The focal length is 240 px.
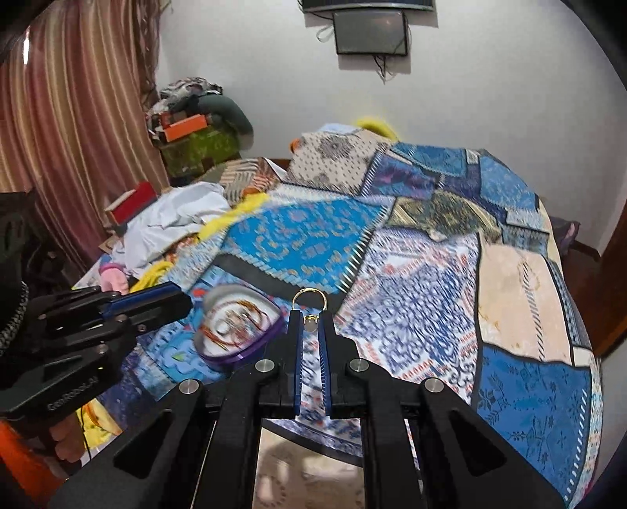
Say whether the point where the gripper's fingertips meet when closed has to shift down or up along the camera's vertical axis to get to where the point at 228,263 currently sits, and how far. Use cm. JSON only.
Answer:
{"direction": "up", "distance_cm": 3.0}

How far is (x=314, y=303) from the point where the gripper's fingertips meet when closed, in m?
0.160

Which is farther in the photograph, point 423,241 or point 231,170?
point 231,170

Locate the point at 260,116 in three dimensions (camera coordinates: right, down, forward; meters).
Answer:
(-0.324, -1.023, 1.500)

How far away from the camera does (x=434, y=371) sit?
16.7cm

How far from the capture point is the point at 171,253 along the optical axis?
2.201 ft

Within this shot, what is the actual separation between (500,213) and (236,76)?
177.6cm

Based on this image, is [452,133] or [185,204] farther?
[452,133]

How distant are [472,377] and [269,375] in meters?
0.186

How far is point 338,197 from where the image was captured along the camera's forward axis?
575 millimetres

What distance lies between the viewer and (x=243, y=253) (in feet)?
1.143

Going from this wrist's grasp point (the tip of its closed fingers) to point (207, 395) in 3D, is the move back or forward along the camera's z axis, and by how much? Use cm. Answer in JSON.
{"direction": "back", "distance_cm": 6.4}

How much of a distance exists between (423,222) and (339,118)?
122.8cm

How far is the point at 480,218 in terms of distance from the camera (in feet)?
1.320

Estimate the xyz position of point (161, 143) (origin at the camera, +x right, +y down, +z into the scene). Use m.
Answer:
(-1.022, -0.819, 1.356)

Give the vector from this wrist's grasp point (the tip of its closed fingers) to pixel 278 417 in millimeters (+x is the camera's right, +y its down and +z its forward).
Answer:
(-10, 14, -64)

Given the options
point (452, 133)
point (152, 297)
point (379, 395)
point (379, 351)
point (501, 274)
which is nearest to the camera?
point (379, 395)

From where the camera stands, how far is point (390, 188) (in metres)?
0.602

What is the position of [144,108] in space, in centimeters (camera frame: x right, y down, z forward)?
(-128.6, -120.1, 132.7)

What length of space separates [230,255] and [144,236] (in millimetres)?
565

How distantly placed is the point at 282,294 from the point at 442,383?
10.11 inches

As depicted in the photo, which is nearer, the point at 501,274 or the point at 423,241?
the point at 501,274

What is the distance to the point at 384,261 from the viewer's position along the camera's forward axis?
1.048 ft

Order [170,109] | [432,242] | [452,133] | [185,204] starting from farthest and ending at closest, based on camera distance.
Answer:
1. [170,109]
2. [452,133]
3. [185,204]
4. [432,242]

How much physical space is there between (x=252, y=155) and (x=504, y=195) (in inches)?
67.70

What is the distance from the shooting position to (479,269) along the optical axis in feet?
0.808

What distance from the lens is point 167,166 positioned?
1524 millimetres
